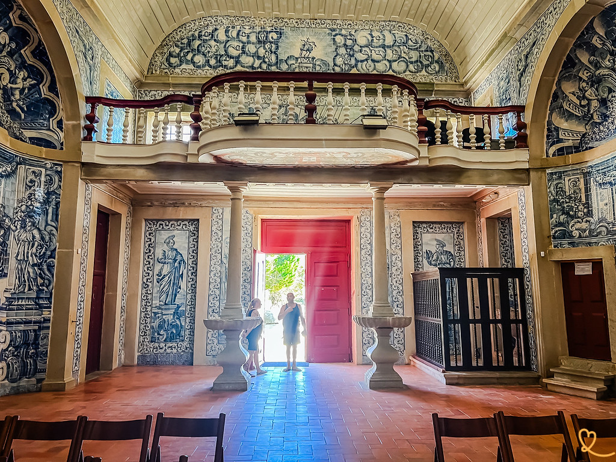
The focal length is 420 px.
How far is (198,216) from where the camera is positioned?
8.97m

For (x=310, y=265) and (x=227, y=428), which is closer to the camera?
(x=227, y=428)

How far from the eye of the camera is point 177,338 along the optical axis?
28.4ft

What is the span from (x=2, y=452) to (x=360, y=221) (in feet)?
25.1

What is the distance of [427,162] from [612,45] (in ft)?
10.2

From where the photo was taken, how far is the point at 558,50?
653 centimetres

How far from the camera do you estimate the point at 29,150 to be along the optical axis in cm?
645

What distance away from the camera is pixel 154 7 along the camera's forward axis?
8461 mm

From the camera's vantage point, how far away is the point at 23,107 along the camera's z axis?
6543mm

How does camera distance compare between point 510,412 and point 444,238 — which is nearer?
point 510,412

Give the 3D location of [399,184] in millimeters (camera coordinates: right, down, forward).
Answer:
(1577, -791, 7223)

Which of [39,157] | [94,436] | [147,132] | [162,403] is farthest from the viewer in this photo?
[147,132]

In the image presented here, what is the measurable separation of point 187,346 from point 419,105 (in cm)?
642

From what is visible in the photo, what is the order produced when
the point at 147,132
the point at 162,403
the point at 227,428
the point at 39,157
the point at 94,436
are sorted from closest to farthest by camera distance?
1. the point at 94,436
2. the point at 227,428
3. the point at 162,403
4. the point at 39,157
5. the point at 147,132

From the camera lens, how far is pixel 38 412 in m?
5.06

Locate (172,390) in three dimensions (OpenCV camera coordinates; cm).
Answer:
(-205, 240, 635)

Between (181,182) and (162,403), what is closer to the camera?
(162,403)

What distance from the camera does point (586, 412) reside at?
5086mm

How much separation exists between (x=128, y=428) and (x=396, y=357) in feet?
16.2

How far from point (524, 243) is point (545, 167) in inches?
52.0

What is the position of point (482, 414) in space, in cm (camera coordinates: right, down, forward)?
(207, 217, 499)

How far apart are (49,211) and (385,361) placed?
577 cm

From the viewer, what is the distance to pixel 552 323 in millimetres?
6707
